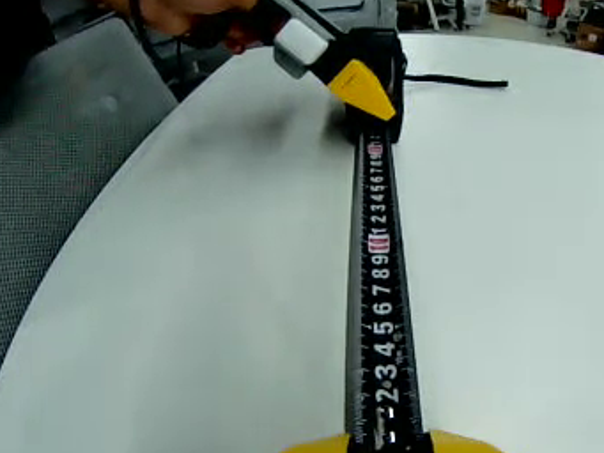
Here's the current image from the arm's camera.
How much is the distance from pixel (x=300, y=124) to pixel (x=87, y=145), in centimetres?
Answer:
Around 22.1cm
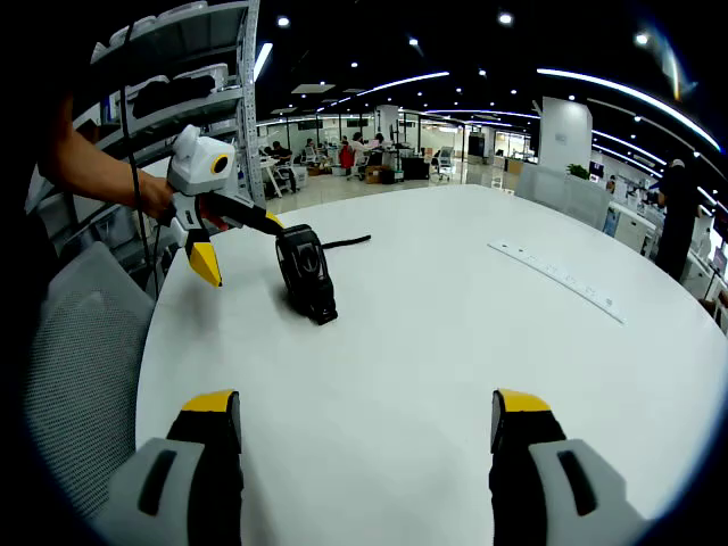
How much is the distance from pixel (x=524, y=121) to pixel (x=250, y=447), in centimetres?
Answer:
Around 736.8cm
